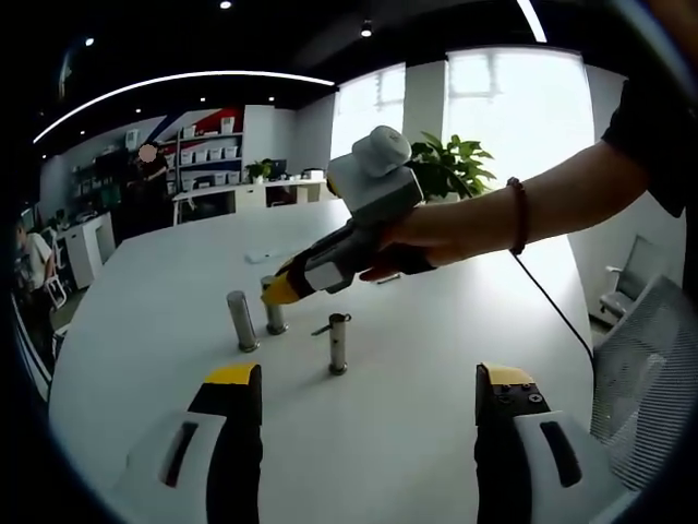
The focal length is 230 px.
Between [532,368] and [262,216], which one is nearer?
[532,368]

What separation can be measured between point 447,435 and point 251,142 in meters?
5.957

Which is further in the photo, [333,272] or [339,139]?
[339,139]

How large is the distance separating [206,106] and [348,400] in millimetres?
6229

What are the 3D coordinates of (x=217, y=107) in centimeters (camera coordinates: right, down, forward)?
(-343.6, -373.7, 365.3)

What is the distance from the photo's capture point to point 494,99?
1.778 meters

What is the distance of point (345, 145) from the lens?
405.1cm

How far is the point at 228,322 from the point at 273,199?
12.546 feet

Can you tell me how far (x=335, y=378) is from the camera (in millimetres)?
198

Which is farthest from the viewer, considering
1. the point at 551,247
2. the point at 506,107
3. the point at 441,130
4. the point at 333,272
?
the point at 441,130

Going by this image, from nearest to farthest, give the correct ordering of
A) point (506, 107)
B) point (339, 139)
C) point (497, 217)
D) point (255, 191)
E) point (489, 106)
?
point (497, 217), point (506, 107), point (489, 106), point (255, 191), point (339, 139)

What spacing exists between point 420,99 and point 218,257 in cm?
317.9

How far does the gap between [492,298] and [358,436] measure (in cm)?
31.3

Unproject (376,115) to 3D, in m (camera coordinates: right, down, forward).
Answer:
(0.226, -2.525, 3.271)

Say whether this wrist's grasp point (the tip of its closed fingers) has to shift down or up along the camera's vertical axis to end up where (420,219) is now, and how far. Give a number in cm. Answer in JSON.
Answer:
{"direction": "up", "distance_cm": 9.6}

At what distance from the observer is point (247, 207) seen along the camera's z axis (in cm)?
262.0

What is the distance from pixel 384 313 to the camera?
30.1 centimetres

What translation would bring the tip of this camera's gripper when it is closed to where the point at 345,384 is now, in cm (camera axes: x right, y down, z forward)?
(-2.0, 5.0, 7.5)

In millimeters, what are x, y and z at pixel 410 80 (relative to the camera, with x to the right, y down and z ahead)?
(670, -2632, 2438)

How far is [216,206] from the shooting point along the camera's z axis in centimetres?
346.7

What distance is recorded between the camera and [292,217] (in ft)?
2.641

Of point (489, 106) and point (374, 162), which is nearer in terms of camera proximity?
point (374, 162)

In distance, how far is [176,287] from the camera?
1.000 feet

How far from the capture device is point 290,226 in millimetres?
693

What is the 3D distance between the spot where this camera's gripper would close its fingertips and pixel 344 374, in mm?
100

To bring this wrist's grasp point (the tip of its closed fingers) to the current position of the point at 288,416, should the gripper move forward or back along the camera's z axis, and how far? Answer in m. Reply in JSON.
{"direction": "forward", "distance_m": 0.037}

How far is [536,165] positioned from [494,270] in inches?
85.38
